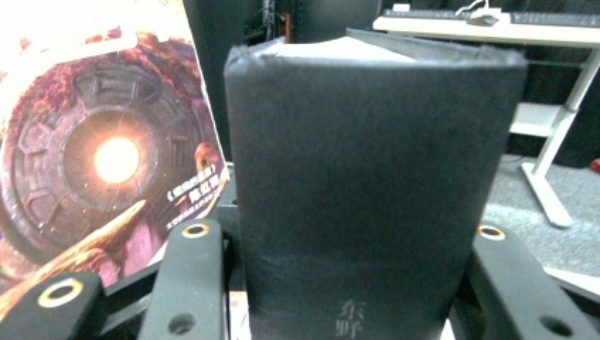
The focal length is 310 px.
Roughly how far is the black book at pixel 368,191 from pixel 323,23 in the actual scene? 66.1 inches
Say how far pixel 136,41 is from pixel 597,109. 83.1 inches
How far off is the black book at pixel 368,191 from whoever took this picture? 2.1 inches
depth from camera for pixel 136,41 6.1 inches
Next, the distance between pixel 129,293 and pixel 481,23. 53.2 inches
